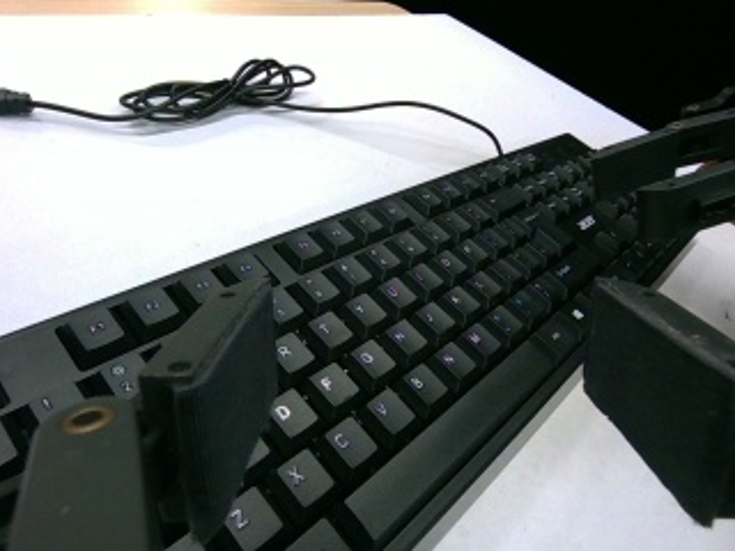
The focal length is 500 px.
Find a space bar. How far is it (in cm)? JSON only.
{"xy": [380, 506], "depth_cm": 15.0}
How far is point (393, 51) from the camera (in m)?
0.489
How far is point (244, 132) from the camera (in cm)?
31.0
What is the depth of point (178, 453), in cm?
6.6
